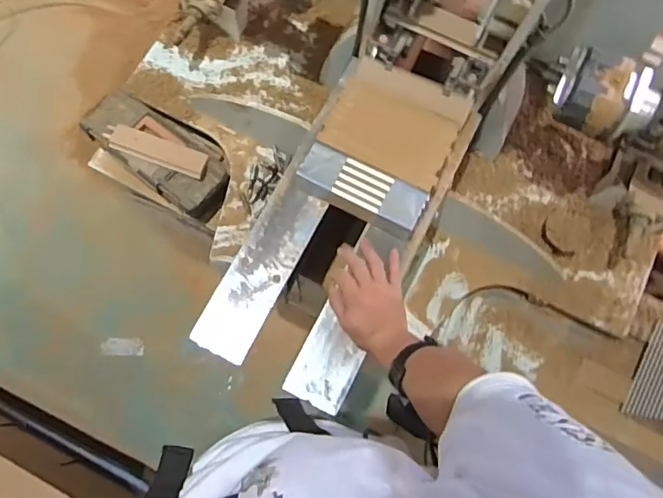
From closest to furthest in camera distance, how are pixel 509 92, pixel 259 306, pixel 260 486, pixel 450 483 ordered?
pixel 450 483
pixel 260 486
pixel 259 306
pixel 509 92

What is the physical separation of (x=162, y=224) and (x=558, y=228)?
3.196 ft

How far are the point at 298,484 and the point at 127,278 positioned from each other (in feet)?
3.982

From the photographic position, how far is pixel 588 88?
72.1 cm

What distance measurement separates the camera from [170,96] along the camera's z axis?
95.3 cm

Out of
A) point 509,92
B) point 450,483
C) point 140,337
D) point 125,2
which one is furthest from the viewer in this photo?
point 125,2

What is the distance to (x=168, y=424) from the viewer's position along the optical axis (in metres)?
1.342

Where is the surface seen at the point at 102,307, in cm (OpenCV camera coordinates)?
(-62.4, 15.9, 138.4)

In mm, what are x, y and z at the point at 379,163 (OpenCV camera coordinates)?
(67, -118, 727)

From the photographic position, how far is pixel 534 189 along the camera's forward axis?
3.118 feet

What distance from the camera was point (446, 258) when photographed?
36.00 inches

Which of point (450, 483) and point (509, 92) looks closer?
point (450, 483)

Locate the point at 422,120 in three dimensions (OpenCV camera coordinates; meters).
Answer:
(0.125, -0.178, 0.733)

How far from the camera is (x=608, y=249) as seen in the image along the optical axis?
937mm

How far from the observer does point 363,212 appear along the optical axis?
733mm

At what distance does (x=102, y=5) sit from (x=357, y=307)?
148.8cm

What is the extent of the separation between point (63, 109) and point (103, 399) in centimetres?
84.0

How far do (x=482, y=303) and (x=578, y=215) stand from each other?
21.7 cm

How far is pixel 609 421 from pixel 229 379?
2.944 ft

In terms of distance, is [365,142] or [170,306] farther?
[170,306]

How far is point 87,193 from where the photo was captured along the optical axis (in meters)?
1.404

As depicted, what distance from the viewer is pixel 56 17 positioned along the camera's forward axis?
1630 millimetres

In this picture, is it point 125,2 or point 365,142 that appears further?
point 125,2
